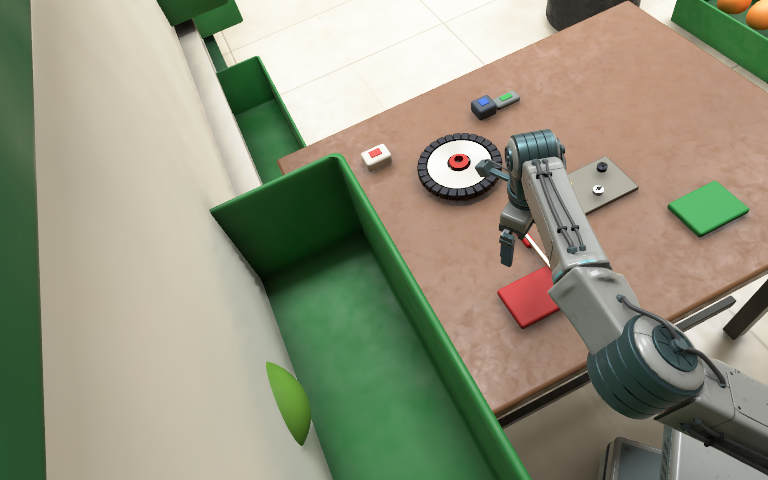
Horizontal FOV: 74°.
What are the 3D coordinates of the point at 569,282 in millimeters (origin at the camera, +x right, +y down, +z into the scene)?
(225, 52, 619)

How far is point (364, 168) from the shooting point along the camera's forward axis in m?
1.388

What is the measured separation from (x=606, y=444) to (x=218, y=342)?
1.590 meters

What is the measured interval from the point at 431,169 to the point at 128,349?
109.7 centimetres

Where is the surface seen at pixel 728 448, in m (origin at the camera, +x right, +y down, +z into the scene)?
(0.394, 0.238, 0.583)

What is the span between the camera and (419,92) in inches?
106.62

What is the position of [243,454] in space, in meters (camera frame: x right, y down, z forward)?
(-0.097, 0.148, 0.351)

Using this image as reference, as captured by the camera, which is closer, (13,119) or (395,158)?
(13,119)

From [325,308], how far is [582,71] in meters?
1.127

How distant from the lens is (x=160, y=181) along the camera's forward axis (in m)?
0.475

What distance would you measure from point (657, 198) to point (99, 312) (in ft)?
3.973

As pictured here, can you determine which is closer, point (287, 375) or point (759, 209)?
point (287, 375)

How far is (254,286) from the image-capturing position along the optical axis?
0.689m

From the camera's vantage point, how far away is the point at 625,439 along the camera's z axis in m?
1.408

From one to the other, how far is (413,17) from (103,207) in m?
3.093

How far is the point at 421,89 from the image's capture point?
2.718 m

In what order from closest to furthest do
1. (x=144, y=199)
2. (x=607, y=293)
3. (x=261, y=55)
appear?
(x=144, y=199), (x=607, y=293), (x=261, y=55)

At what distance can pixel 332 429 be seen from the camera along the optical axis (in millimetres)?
629

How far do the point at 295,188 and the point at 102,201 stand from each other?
349mm

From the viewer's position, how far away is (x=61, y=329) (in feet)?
0.700

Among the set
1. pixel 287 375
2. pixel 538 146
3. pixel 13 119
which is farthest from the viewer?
pixel 538 146

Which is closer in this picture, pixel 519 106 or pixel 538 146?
pixel 538 146

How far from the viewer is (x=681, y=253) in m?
1.091
